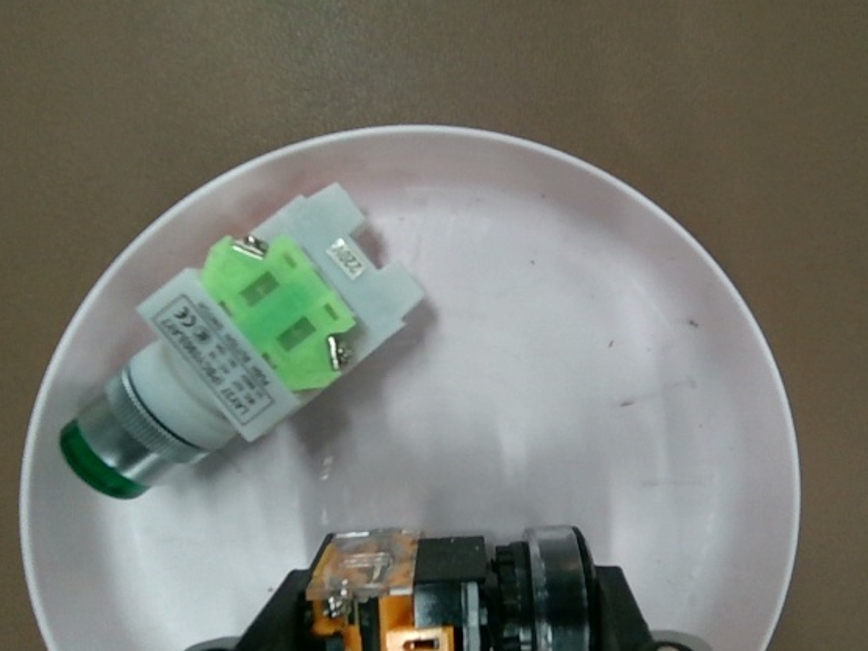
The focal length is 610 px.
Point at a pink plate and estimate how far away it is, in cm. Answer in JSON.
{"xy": [616, 374], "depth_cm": 16.2}
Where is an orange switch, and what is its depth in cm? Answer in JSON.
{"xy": [416, 628], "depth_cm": 12.8}
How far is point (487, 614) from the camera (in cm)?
13.1
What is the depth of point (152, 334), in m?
0.140
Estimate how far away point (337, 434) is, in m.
0.157
